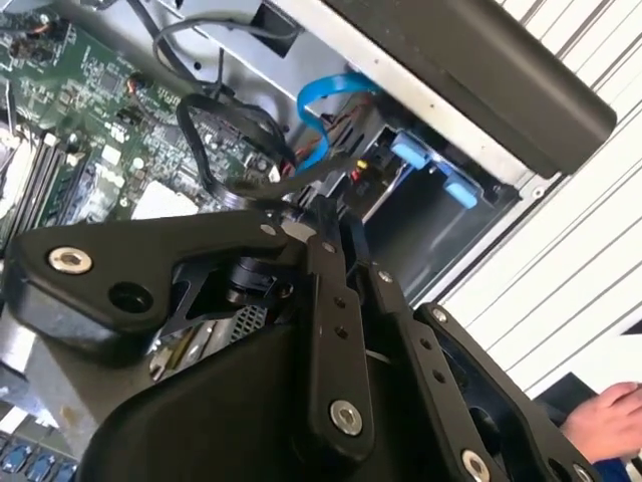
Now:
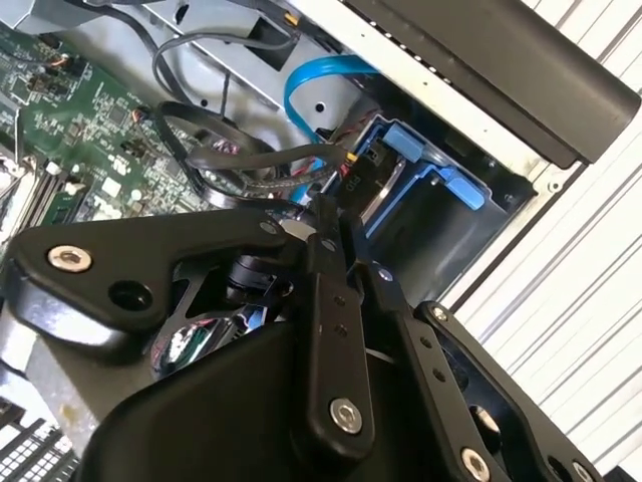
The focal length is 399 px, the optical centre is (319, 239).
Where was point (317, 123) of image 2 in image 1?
[321, 109]
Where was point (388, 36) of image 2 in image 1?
[400, 62]
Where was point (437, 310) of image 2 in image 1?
[437, 312]
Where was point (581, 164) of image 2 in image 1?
[561, 174]
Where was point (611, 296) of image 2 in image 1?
[577, 244]
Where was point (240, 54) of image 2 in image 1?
[244, 41]
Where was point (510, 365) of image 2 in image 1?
[486, 302]
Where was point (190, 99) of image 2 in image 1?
[182, 63]
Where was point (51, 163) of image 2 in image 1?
[48, 134]
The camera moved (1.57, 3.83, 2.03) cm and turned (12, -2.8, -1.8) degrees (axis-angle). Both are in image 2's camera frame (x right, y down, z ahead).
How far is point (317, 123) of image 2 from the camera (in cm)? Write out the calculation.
In image 1: (321, 109)
Lens distortion: small
Without the rotation = (321, 109) rotated by (-12, 2.8, 1.8) degrees = (343, 197)
Disparity in y = 197 - 123 = 74 px
Pixels from centre = 197 - 239 = -42 px
Depth = (focal length * move down - pixels from centre * move ahead) / disparity = (399 * 3.83 - (-42) * 2.03) / 74 = (1528.17 - (-85.26)) / 74 = 1613.43 / 74 = 21.8 cm
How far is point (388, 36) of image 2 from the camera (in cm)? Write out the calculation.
In image 1: (400, 62)
Lens distortion: small
Without the rotation = (400, 62) rotated by (-12, 2.8, 1.8) degrees = (419, 156)
Disparity in y = 156 - 36 = 120 px
Pixels from centre = 156 - 239 = -83 px
Depth = (focal length * move down - pixels from centre * move ahead) / disparity = (399 * 3.83 - (-83) * 2.03) / 120 = (1528.17 - (-168.49)) / 120 = 1696.66 / 120 = 14.1 cm
